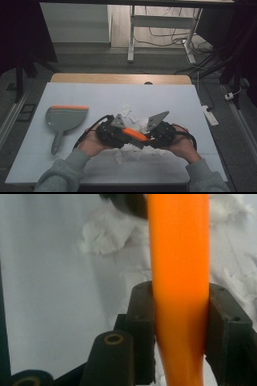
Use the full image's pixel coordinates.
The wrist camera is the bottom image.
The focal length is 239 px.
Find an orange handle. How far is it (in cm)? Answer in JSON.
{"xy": [177, 240], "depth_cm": 8.2}
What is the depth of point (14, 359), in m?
0.183
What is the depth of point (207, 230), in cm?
8.4
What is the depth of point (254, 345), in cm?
6.9
